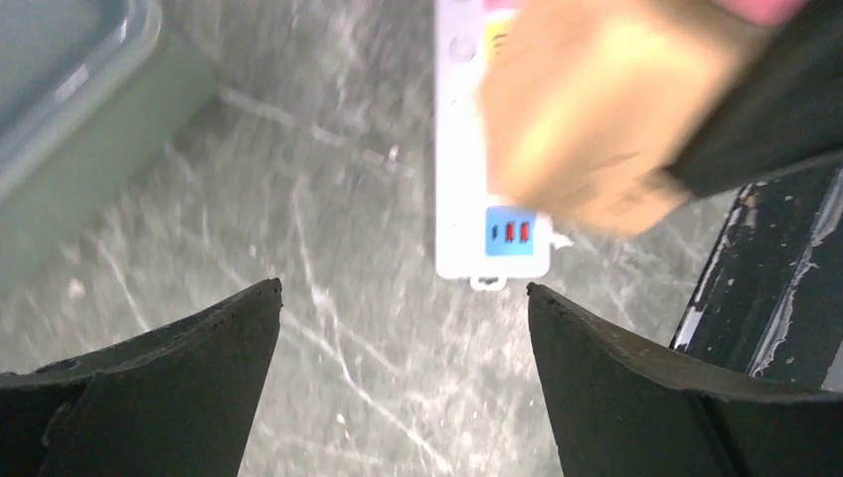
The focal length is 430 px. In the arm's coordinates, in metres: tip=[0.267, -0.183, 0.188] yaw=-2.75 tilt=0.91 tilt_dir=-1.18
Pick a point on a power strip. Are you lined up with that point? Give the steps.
Power strip: at (493, 236)
Where the gripper would land if lowered vertically: (412, 269)
Gap right in the picture ~ 0.057 m
Gap up in the picture ~ 0.025 m
Picture right, in the arm's axes = (cos(yaw), sin(yaw)) = (cos(-2.75), sin(-2.75)) = (-0.924, -0.382)
Picture up, in the arm's axes = (-sin(yaw), cos(yaw)) = (0.382, -0.924)
Move = gap right * picture right + gap up * picture up = 0.057 * (-0.924, -0.382) + 0.025 * (0.382, -0.924) = (-0.043, -0.045) m
New position = tip + move = (0.267, -0.183) + (-0.043, -0.045) = (0.224, -0.228) m
Length of the move = sqrt((-0.043)**2 + (-0.045)**2) = 0.062 m
Lined up (within 0.02 m)? 0.062 >= 0.02, so no
